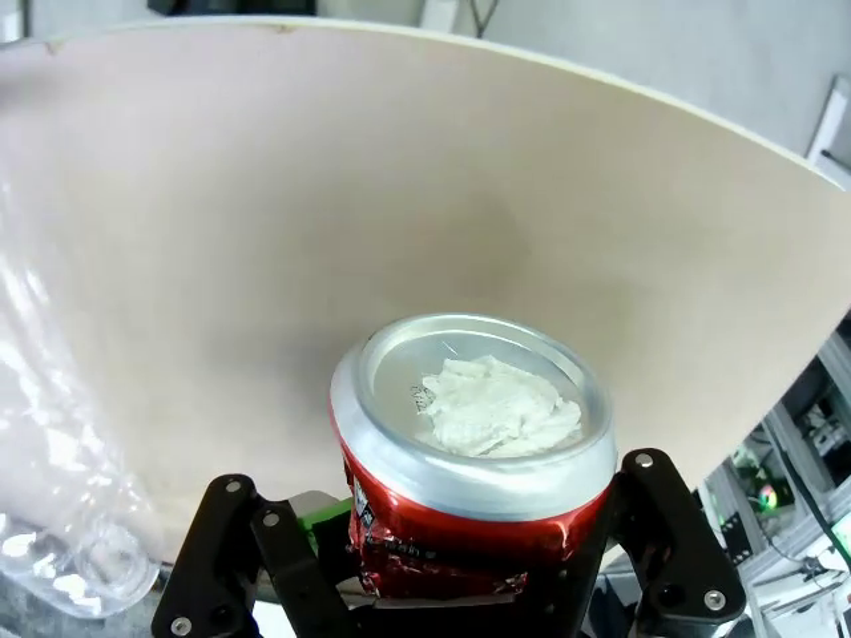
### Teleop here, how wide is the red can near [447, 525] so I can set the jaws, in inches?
Roughly 2.1 in.

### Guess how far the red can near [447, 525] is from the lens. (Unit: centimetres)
Roughly 8.2 cm.

